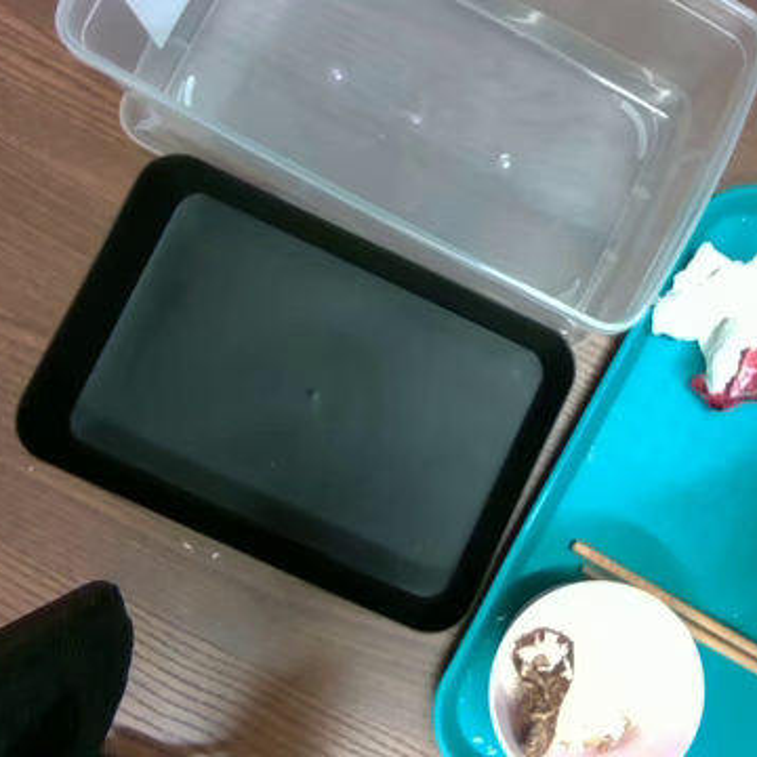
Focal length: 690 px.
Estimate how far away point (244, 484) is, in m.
0.408
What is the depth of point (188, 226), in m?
0.412
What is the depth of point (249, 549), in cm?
40.5
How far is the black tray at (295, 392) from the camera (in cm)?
40.0
